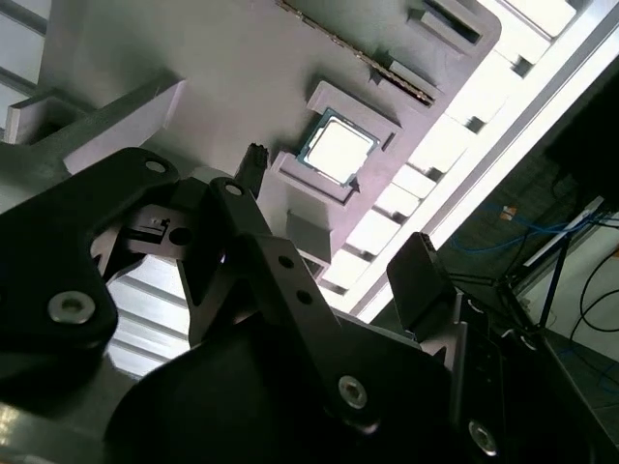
I'm checking: the surface at (x=203, y=321) further than 7cm from the camera? True or false?

true

Where in the image can you see the cpu?

(x=338, y=152)

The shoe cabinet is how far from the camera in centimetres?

I can't spot any shoe cabinet.

